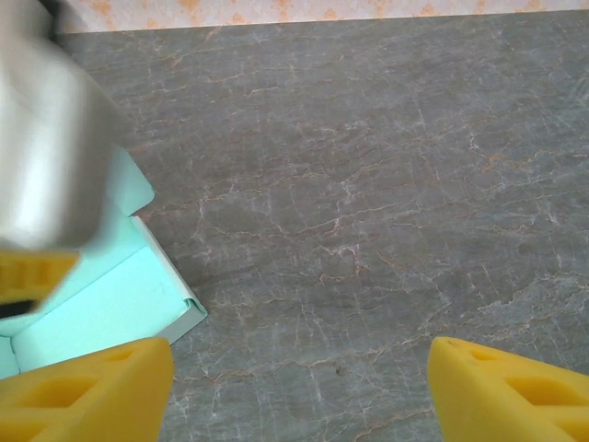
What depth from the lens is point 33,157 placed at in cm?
6.9

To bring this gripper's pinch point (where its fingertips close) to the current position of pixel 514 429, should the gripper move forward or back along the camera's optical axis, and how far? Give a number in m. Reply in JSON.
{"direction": "back", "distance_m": 0.035}

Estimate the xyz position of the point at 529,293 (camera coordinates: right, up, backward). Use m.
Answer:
(0.188, -0.061, -0.289)

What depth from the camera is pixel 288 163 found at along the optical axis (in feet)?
1.26

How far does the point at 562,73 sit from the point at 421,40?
170 mm

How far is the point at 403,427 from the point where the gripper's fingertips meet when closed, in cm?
20.5

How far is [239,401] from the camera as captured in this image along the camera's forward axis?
26.7 centimetres

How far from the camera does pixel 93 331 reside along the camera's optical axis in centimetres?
30.5

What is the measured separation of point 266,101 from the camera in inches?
17.33

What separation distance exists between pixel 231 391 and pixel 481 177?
30.0 cm

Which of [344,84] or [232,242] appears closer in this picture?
[232,242]

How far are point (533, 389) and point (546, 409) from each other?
0.045ft

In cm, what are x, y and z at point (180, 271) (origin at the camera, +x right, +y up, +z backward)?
(-10.8, -4.9, -33.0)

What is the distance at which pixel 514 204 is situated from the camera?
1.093 feet

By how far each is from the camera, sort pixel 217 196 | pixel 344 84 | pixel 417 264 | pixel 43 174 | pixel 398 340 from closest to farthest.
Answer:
pixel 43 174
pixel 398 340
pixel 417 264
pixel 217 196
pixel 344 84

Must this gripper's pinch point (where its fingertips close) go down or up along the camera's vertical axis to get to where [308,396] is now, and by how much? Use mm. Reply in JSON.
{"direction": "down", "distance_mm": 97}

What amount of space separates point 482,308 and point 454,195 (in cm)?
11.0

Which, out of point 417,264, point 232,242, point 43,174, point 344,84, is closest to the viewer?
point 43,174

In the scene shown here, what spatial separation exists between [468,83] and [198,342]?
40.8cm

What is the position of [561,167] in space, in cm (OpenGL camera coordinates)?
(25.9, 5.0, -35.0)

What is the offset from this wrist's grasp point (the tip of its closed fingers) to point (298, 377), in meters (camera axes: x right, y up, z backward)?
(0.000, -0.086, -0.179)

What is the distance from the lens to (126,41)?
1.778 ft

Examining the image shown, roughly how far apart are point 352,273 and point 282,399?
0.378 feet

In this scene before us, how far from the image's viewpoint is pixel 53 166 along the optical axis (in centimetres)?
7.0

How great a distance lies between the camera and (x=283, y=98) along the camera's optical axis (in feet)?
1.44

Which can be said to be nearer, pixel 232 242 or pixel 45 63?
pixel 45 63

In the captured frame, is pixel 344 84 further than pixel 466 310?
Yes
